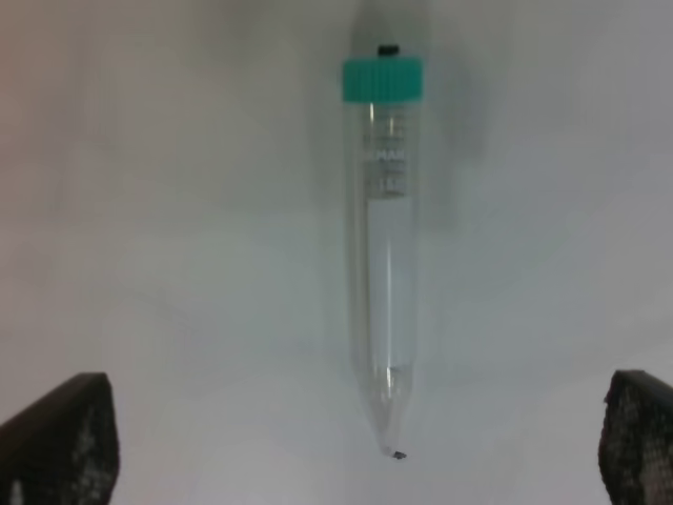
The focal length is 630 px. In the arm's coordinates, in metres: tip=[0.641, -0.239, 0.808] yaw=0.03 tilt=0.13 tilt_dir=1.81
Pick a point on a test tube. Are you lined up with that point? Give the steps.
Test tube: pixel (384, 263)
Spot straight below the gripper: (355, 284)
Gap right in the picture: about 0.009 m
Gap up in the picture: about 0.007 m
Picture right, in the arm's axes = (cos(yaw), sin(yaw)) = (cos(0.03), sin(0.03)) = (1.000, 0.030)
Picture up, in the arm's axes = (-sin(yaw), cos(yaw)) = (-0.030, 1.000)
Move = gap right * picture right + gap up * picture up = 0.009 * (1.000, 0.030) + 0.007 * (-0.030, 1.000) = (0.009, 0.007) m
New position = tip + move = (0.641, -0.239) + (0.009, 0.007) = (0.650, -0.232) m
Distance to move = sqrt(0.009^2 + 0.007^2) = 0.011 m
Lined up (within 0.02 m)? 0.011 < 0.02, so yes
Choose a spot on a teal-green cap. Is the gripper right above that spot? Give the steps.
Teal-green cap: pixel (382, 80)
Spot straight below the gripper: (355, 284)
Gap right in the picture: about 0.007 m
Gap up in the picture: about 0.062 m
Picture right, in the arm's axes = (cos(yaw), sin(yaw)) = (cos(0.03), sin(0.03)) = (1.000, 0.030)
Picture up, in the arm's axes = (-sin(yaw), cos(yaw)) = (-0.030, 1.000)
Move = gap right * picture right + gap up * picture up = 0.007 * (1.000, 0.030) + 0.062 * (-0.030, 1.000) = (0.005, 0.062) m
New position = tip + move = (0.641, -0.239) + (0.005, 0.062) = (0.646, -0.177) m
Distance to move = sqrt(0.005^2 + 0.062^2) = 0.062 m
Lined up (within 0.02 m)? 0.062 >= 0.02, so no
